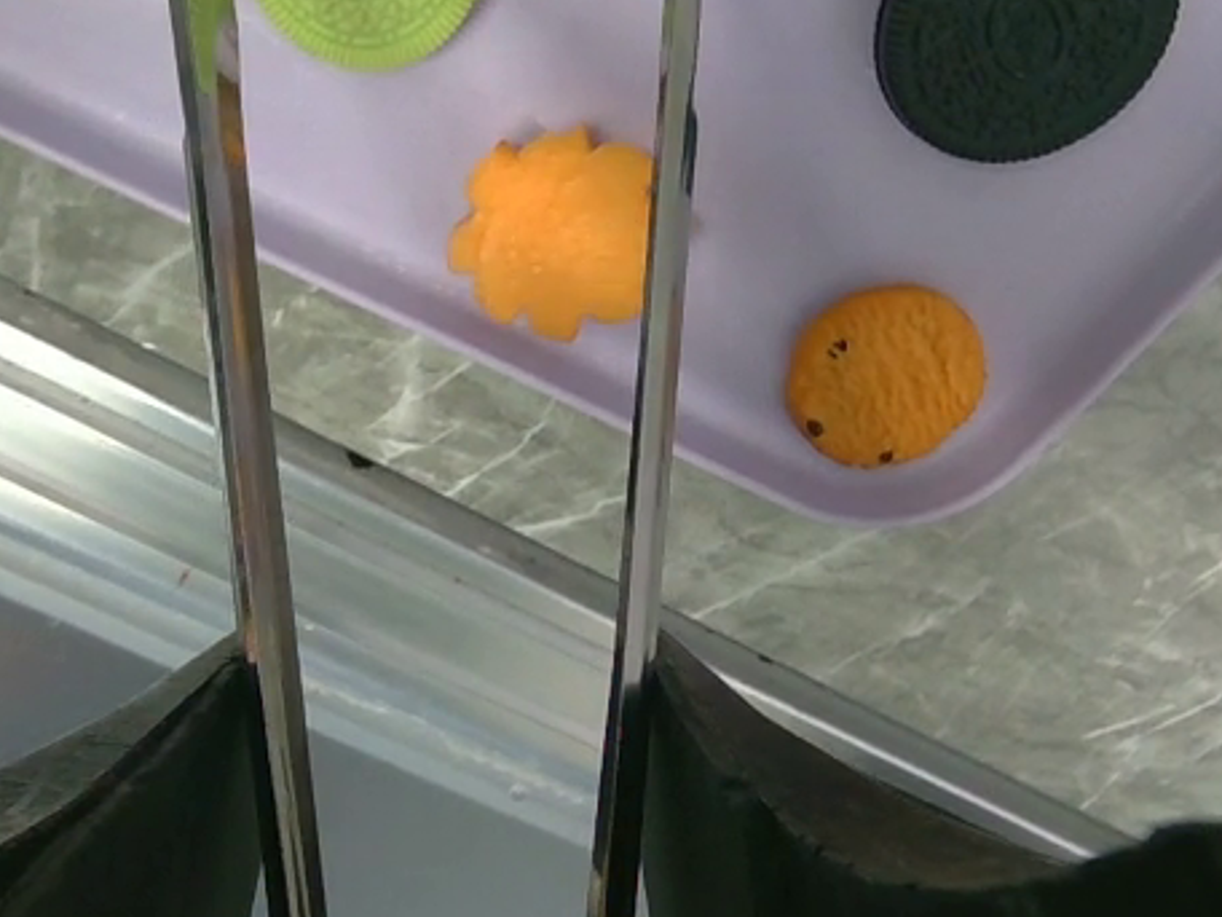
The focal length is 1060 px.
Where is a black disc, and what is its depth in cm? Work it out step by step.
Position in the image: (1033, 1)
Opposite edges: (880, 21), (1175, 21)
Size in pixels = 1175 - 880 = 295 px
Actual size ≈ 4.7 cm
Distance from the camera = focal length * actual size / size in pixels = 1060 * 4.7 / 295 = 16.9 cm
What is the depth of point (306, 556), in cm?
28.3
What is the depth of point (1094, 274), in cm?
21.0
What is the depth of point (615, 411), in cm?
23.5
